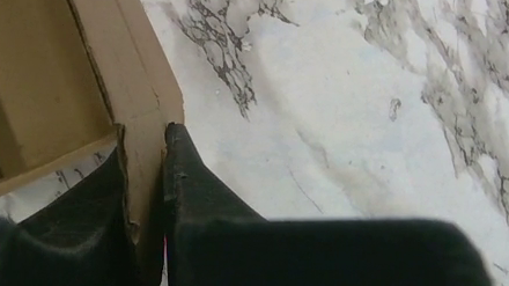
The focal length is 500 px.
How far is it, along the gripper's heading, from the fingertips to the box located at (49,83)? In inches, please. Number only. 2.9
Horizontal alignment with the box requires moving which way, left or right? left
